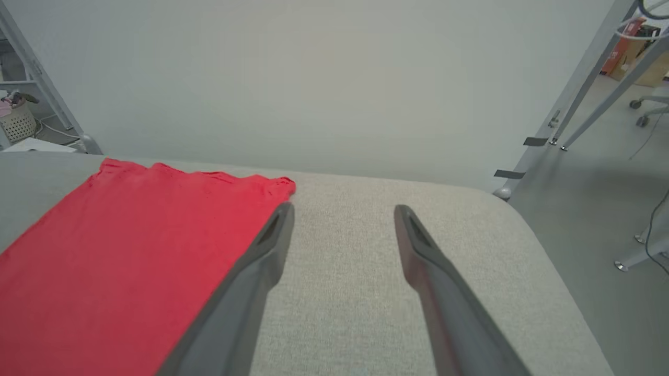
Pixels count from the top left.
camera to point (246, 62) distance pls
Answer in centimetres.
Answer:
51.1
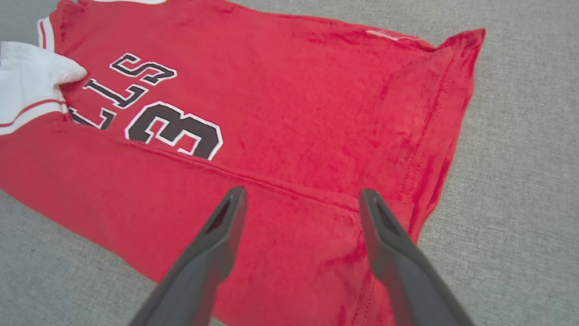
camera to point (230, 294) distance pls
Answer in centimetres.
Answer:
15.9
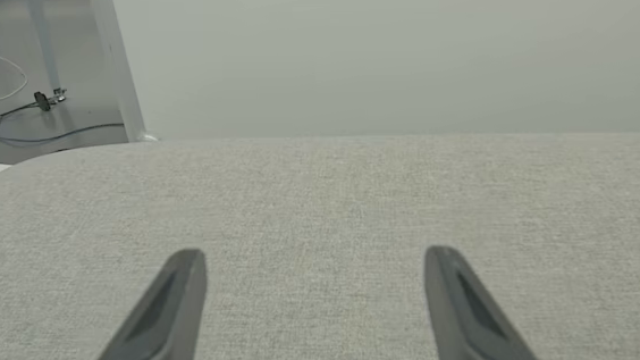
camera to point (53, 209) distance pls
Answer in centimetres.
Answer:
37.3
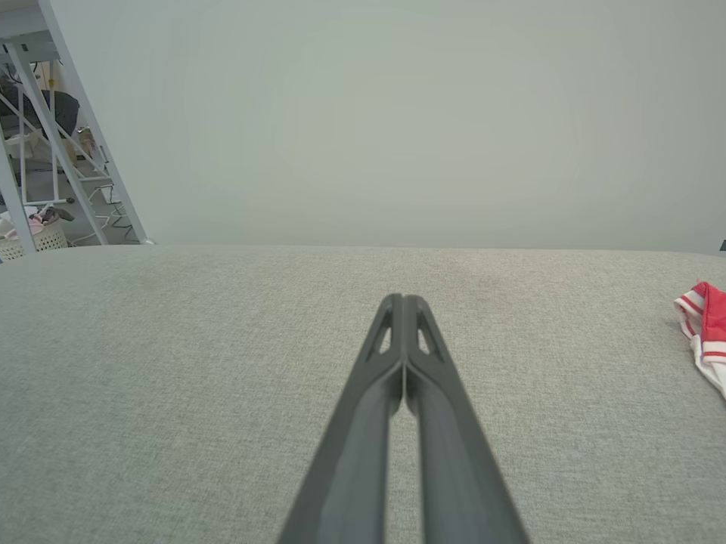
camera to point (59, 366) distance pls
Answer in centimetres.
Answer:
33.0
